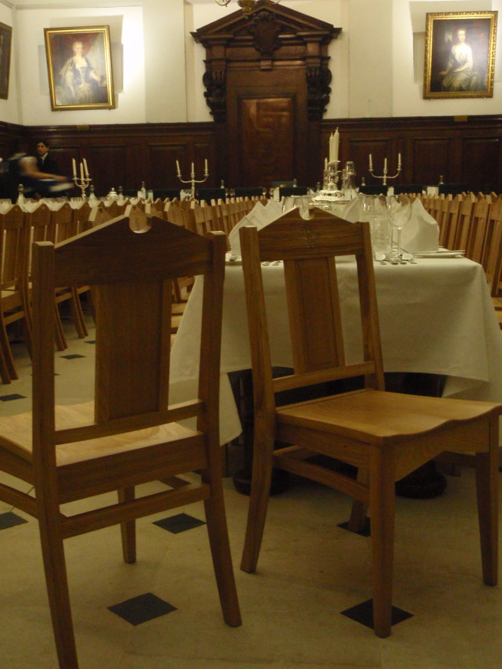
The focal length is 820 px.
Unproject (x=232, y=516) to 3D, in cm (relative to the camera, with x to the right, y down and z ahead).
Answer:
(-6, 59, 263)

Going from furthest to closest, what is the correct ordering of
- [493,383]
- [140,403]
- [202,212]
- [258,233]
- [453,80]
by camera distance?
[453,80] → [202,212] → [493,383] → [258,233] → [140,403]

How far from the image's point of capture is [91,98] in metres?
13.0

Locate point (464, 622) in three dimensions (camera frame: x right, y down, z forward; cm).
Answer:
(52, 69, 197)

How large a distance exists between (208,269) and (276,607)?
34.6 inches

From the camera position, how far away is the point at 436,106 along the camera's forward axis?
512 inches

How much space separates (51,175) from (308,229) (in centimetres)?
886

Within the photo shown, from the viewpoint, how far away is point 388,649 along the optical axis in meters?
1.86

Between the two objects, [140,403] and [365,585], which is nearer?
[140,403]

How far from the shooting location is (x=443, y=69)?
1277 cm

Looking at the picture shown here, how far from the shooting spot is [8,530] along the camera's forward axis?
101 inches

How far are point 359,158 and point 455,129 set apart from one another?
5.15 ft

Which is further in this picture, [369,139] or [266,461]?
[369,139]

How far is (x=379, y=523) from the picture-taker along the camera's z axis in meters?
1.85

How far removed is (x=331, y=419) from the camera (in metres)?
2.05

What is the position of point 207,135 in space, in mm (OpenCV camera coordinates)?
(-703, -3219, 13161)

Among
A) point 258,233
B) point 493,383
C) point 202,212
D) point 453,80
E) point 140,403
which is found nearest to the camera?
point 140,403

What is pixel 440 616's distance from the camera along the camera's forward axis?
2002 mm

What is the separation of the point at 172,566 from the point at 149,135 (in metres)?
11.6

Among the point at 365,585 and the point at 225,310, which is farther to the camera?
the point at 225,310

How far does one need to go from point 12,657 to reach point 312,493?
1.27 m

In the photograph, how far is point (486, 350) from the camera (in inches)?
104

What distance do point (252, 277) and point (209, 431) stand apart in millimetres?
469
